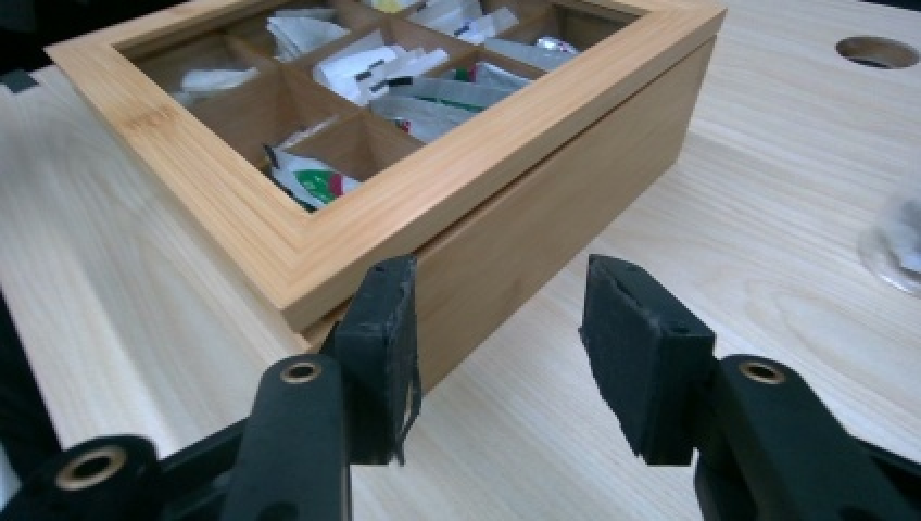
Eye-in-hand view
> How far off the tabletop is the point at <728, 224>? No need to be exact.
Its height is 0mm.
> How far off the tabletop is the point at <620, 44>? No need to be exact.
Its height is 88mm.
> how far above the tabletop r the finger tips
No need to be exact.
The tips are 91mm up.
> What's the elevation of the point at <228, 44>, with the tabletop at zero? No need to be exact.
Its height is 73mm.
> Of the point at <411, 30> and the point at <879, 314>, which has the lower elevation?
The point at <879, 314> is lower.
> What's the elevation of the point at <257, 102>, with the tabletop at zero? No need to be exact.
It's 65mm up.
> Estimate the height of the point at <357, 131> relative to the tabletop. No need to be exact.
Its height is 70mm.
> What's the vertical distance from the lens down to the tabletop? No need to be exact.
It's 181mm up.
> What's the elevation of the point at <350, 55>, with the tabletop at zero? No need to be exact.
Its height is 67mm.
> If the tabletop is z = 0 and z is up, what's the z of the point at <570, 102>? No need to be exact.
It's 90mm up.
